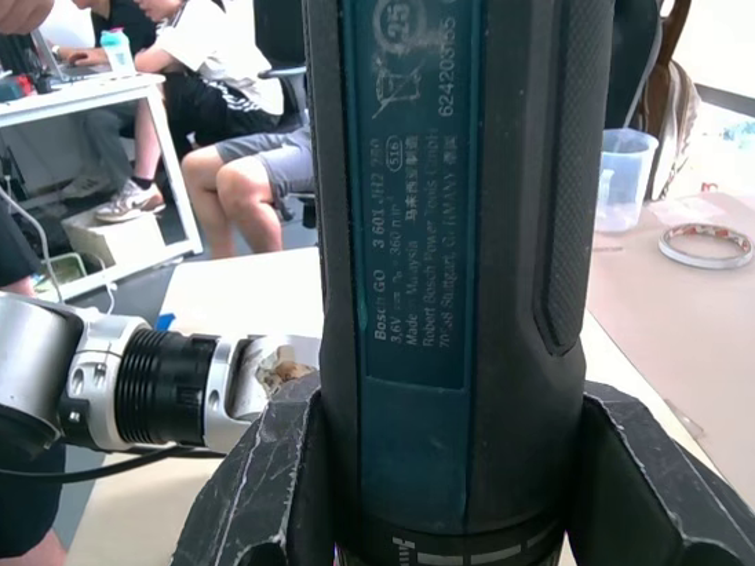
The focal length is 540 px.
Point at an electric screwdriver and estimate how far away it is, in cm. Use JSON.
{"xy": [458, 123], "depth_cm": 5.7}
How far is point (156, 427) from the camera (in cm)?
26.8
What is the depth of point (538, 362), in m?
0.065
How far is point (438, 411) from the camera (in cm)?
6.6
